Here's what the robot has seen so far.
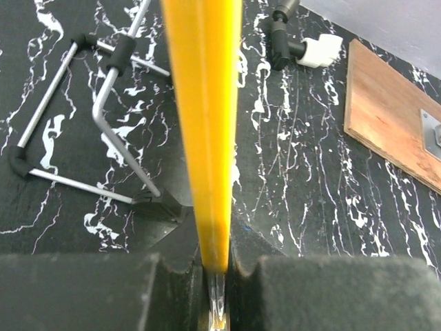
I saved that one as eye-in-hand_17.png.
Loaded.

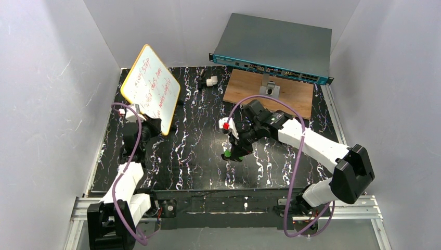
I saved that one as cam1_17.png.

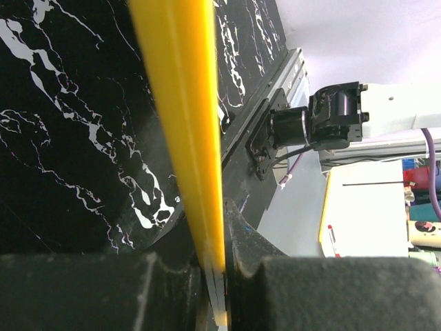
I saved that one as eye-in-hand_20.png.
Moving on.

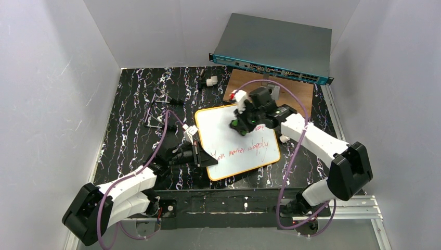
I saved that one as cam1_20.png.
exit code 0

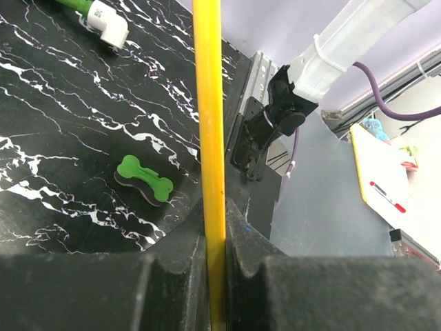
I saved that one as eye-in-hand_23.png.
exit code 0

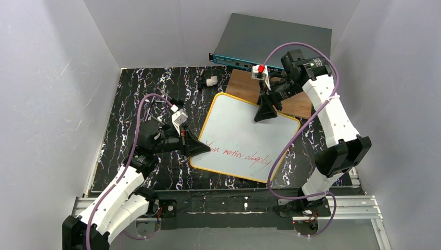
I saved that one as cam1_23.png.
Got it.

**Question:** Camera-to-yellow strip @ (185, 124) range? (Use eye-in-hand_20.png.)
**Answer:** around 47 mm

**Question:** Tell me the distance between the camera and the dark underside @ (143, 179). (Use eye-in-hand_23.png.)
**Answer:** around 391 mm

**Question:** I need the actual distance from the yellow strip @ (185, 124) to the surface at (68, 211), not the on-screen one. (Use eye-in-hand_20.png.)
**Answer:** around 184 mm

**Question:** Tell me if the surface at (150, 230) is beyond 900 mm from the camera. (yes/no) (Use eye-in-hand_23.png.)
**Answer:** no

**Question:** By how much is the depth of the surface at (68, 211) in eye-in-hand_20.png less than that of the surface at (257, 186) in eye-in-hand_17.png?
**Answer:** 135 mm

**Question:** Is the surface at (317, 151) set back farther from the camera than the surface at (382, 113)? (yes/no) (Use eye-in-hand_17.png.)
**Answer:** no

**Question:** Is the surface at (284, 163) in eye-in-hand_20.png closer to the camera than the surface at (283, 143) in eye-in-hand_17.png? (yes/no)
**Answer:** no

